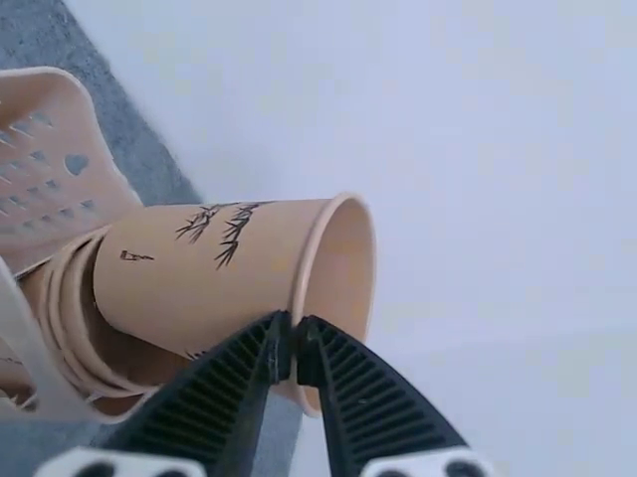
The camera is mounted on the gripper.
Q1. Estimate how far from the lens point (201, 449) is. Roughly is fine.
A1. Roughly 8 centimeters from the viewpoint.

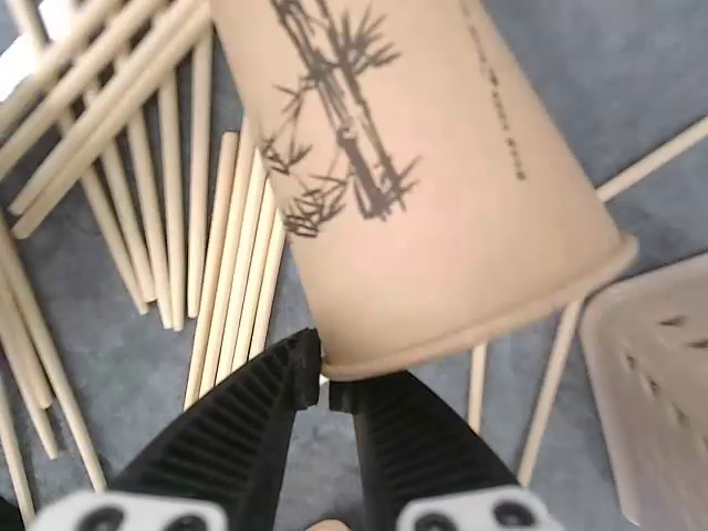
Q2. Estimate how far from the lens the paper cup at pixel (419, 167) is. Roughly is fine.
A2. Roughly 10 centimeters from the viewpoint.

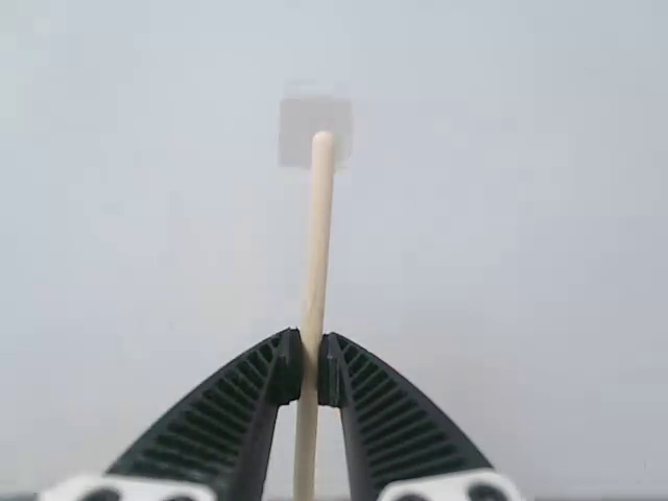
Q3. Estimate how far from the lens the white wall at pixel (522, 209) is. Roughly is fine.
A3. Roughly 40 centimeters from the viewpoint.

